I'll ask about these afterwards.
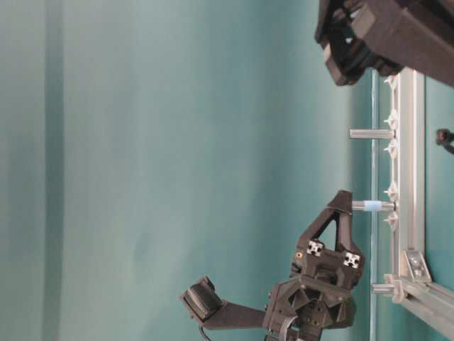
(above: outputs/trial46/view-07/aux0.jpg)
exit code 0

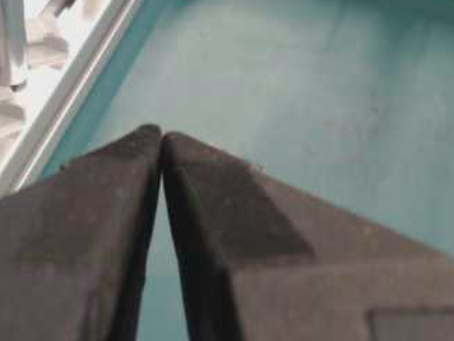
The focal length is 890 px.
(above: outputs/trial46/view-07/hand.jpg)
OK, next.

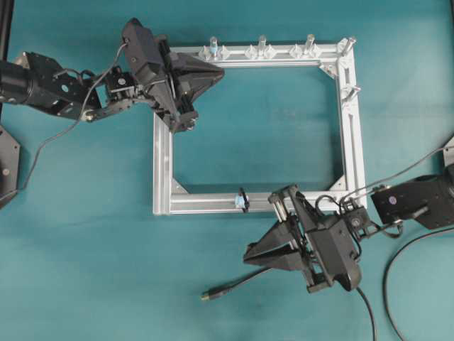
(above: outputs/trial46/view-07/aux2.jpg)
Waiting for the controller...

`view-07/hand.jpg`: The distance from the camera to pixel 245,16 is 33.9 cm.
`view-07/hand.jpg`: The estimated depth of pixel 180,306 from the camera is 25.7 cm.
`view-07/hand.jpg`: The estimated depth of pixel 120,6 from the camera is 31.3 cm.
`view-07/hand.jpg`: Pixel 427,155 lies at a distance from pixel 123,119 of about 10.3 cm.
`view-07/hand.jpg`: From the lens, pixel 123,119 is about 29.8 cm away.
